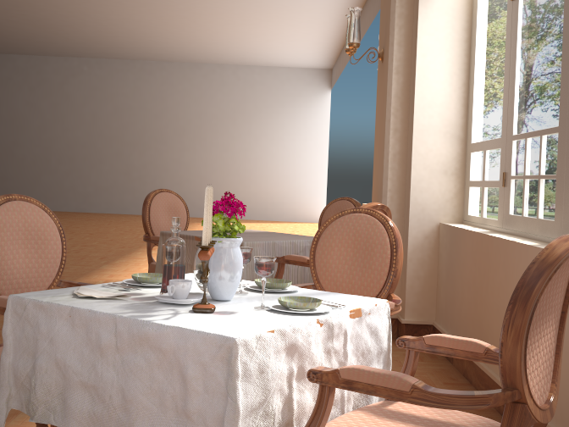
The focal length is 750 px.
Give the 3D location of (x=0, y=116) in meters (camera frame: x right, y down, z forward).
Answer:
(-7.35, -2.51, 19.29)

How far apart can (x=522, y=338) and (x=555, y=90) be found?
2.14m

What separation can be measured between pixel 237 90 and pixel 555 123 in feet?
53.8

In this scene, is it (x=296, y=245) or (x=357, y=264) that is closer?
(x=357, y=264)

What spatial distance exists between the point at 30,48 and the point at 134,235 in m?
8.01

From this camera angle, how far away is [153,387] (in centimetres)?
175

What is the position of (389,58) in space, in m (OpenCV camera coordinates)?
(0.71, -1.05, 5.05)

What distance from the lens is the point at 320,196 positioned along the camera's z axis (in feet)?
63.9

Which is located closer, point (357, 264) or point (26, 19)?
point (357, 264)

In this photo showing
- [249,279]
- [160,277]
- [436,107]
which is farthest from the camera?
[436,107]

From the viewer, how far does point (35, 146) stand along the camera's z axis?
19331mm

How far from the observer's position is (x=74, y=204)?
1941 centimetres

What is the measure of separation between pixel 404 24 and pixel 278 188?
14492mm

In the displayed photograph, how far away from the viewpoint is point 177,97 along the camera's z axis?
19.3 meters

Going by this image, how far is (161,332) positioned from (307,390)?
1.34 ft

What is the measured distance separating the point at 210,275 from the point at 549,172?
6.45 ft

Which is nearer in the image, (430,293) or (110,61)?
(430,293)

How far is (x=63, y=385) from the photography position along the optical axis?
1.92 meters

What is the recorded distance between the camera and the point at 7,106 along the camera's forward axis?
63.3ft

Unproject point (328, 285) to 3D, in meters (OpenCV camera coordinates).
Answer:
(0.17, 0.28, 2.94)

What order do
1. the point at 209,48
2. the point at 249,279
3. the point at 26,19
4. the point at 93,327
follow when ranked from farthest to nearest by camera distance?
the point at 209,48, the point at 26,19, the point at 249,279, the point at 93,327

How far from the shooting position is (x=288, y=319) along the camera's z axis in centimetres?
186

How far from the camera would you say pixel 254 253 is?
13.7 ft
